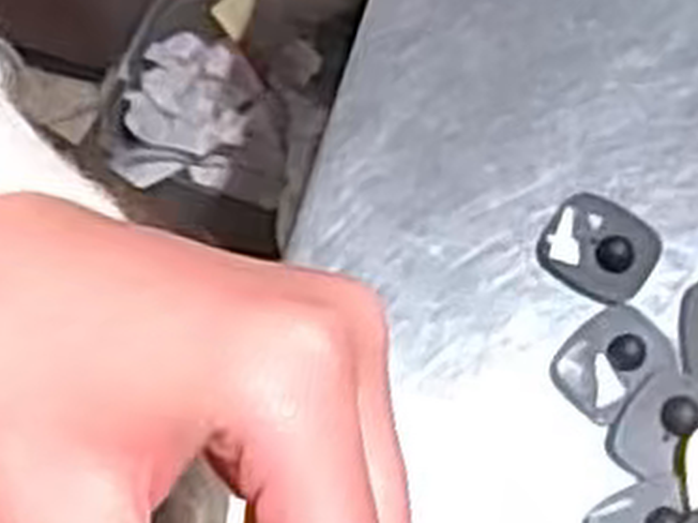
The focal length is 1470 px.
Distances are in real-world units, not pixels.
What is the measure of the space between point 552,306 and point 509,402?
4.5 centimetres

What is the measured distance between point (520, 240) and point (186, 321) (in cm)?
40.2

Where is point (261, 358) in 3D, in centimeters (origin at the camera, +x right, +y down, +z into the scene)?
(-1.4, 1.5, 23.1)

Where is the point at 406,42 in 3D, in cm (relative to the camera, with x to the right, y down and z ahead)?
(2.6, -9.8, 66.2)

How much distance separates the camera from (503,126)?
0.644 metres

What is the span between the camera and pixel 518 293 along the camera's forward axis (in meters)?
0.620

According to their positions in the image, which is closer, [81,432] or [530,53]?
[81,432]

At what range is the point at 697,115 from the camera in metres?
0.638

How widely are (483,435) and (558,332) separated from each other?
0.177ft

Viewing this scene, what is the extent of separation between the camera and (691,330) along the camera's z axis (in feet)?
1.991

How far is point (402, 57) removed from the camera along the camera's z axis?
0.661 meters

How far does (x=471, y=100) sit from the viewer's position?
0.650 meters

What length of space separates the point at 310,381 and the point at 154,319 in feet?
0.091

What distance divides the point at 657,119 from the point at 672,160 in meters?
0.020

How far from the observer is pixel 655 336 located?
1.984 feet

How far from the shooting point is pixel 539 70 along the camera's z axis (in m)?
0.651

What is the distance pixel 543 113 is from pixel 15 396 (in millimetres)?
437

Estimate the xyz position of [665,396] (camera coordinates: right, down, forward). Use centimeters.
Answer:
(12.9, 5.5, 59.6)

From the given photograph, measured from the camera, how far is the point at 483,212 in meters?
0.632
